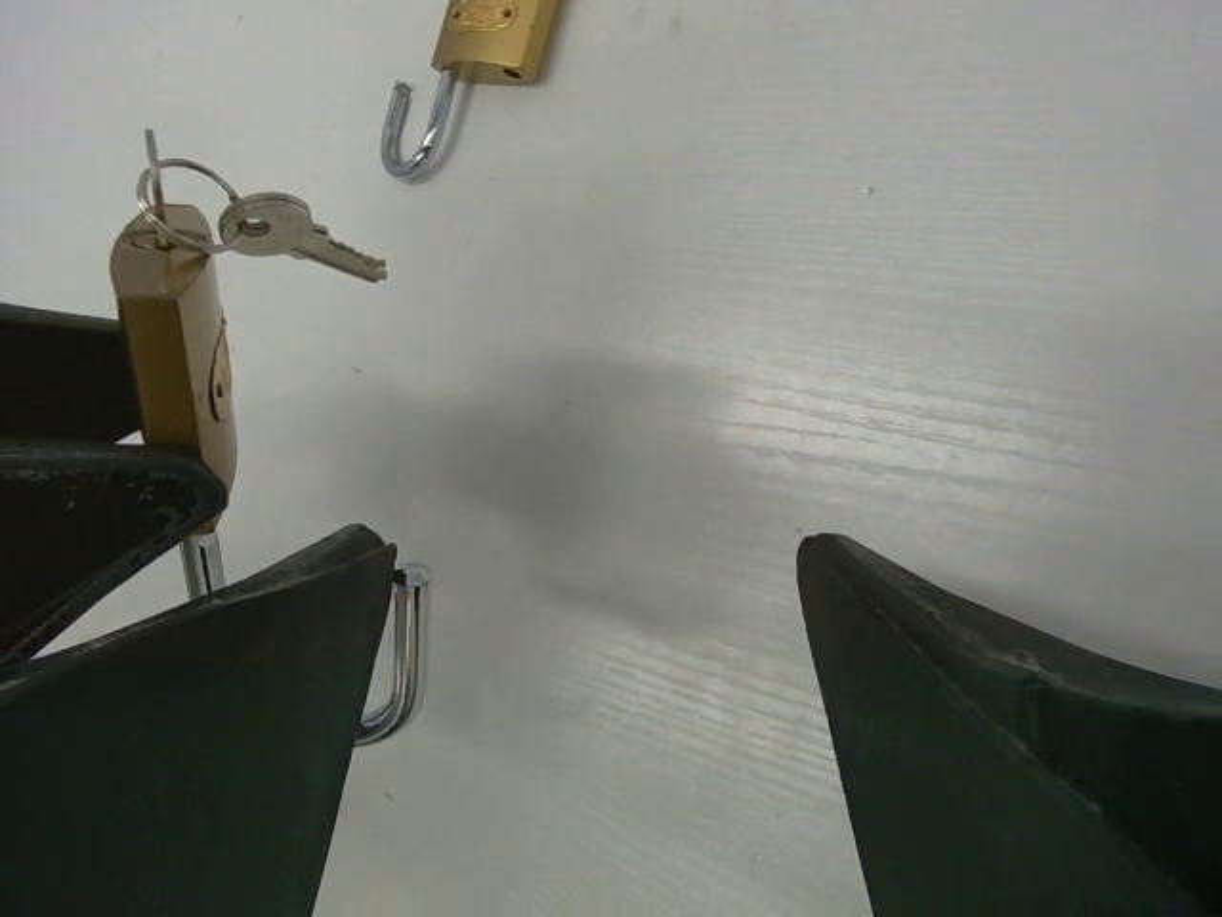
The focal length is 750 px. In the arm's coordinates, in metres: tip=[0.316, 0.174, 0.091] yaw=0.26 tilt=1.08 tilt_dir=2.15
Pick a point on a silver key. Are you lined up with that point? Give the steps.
Silver key: pixel (270, 224)
Spot straight below the gripper: (741, 546)
Error right in the image ≈ -0.052 m
Error up in the image ≈ 0.064 m
Image right, in the arm's axes = (cos(yaw), sin(yaw)) = (cos(0.26), sin(0.26)) = (0.966, 0.257)
Image up, in the arm's axes = (-sin(yaw), cos(yaw)) = (-0.257, 0.966)
Move = error right * image right + error up * image up = -0.052 * (0.966, 0.257) + 0.064 * (-0.257, 0.966) = (-0.067, 0.048) m
Goal = tip + move = (0.316, 0.174) + (-0.067, 0.048) = (0.249, 0.222) m
Distance to move = sqrt((-0.067)^2 + 0.048^2) = 0.082 m
Lined up (within 0.02 m)? 0.082 >= 0.02, so no
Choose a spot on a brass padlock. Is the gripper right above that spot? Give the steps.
Brass padlock: pixel (493, 39)
Spot straight below the gripper: (741, 546)
Error right in the image ≈ -0.086 m
Error up in the image ≈ 0.183 m
Image right, in the arm's axes = (cos(yaw), sin(yaw)) = (cos(0.26), sin(0.26)) = (0.966, 0.257)
Image up, in the arm's axes = (-sin(yaw), cos(yaw)) = (-0.257, 0.966)
Move = error right * image right + error up * image up = -0.086 * (0.966, 0.257) + 0.183 * (-0.257, 0.966) = (-0.130, 0.155) m
Goal = tip + move = (0.316, 0.174) + (-0.130, 0.155) = (0.186, 0.329) m
Distance to move = sqrt((-0.130)^2 + 0.155^2) = 0.202 m
Lined up (within 0.02 m)? 0.202 >= 0.02, so no
